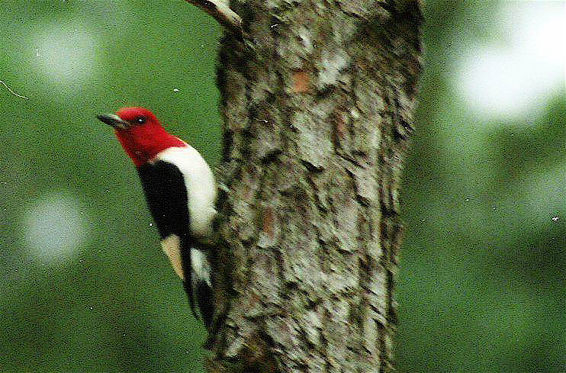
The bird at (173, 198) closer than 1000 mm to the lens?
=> yes
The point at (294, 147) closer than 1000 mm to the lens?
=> yes
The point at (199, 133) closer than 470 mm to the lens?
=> no
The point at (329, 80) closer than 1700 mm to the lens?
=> yes
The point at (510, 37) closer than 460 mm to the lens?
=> no
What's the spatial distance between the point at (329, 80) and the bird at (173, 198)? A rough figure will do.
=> 8 in
